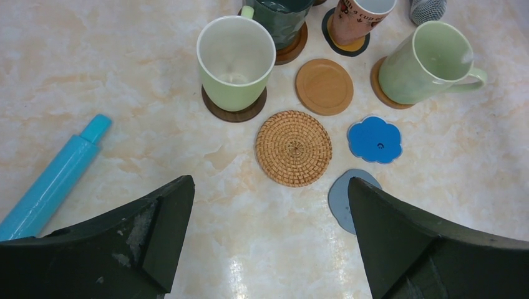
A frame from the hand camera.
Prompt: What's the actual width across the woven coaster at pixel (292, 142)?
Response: approximately 107 mm

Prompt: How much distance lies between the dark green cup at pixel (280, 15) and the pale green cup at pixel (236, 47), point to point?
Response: approximately 63 mm

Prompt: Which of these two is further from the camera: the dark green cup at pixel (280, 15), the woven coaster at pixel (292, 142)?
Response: the woven coaster

